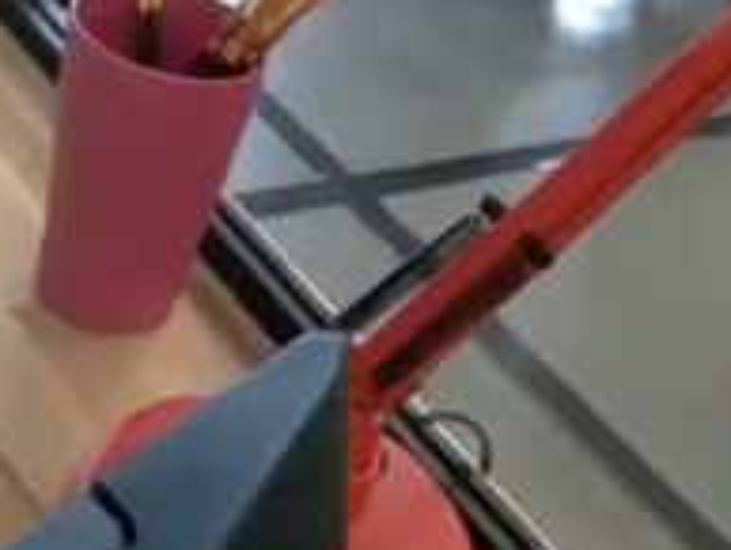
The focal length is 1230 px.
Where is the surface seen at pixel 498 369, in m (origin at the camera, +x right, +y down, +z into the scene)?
(0.214, 0.148, 1.974)

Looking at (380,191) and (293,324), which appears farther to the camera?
(380,191)

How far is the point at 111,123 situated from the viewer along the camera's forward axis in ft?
1.509

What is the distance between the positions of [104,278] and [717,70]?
254 mm

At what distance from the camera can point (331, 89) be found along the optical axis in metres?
2.566

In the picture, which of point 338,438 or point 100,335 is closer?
point 338,438

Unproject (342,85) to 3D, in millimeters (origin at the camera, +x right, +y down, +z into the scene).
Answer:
(-45, -401, 2592)

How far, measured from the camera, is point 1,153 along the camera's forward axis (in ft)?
1.950

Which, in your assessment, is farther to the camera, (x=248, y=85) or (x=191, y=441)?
(x=248, y=85)

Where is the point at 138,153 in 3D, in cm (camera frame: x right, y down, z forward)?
(-8.4, -4.6, 46.5)

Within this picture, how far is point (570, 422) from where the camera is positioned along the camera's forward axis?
192.5 cm

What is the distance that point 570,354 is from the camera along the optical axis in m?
2.059

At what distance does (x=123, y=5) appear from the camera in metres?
0.487

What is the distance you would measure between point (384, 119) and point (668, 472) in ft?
3.241

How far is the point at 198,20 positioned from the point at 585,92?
100.33 inches

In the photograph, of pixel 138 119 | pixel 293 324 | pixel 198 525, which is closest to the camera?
pixel 198 525

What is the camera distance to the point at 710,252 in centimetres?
246.2

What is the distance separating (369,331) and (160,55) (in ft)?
0.542

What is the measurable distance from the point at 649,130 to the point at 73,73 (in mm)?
211

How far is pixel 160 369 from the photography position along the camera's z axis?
1.687ft

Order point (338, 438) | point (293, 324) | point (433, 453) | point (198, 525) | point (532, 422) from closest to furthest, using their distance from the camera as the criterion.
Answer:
point (198, 525) → point (338, 438) → point (433, 453) → point (293, 324) → point (532, 422)

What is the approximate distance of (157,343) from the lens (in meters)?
0.525

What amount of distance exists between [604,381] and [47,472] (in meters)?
1.657
